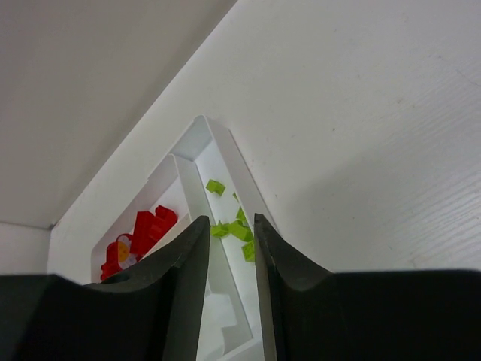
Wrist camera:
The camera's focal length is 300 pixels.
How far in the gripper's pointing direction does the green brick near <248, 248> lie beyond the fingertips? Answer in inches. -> Roughly 2.3 in ahead of the tips.
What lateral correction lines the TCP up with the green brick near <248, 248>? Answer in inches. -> 0.5 in right to line up with the green brick near <248, 248>.
